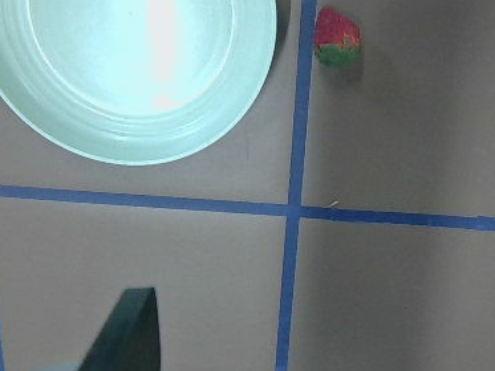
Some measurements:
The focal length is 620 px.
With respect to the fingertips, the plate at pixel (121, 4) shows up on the left side of the frame.
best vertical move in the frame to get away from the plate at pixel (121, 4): down
